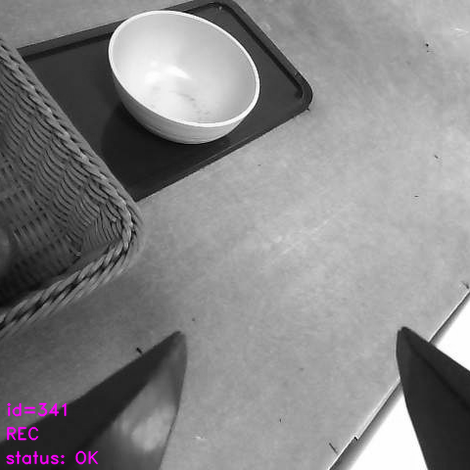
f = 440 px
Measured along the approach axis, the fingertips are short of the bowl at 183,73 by thirty-five centimetres.
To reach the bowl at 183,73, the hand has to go left.
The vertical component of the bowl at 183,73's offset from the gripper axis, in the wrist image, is seven centimetres up.
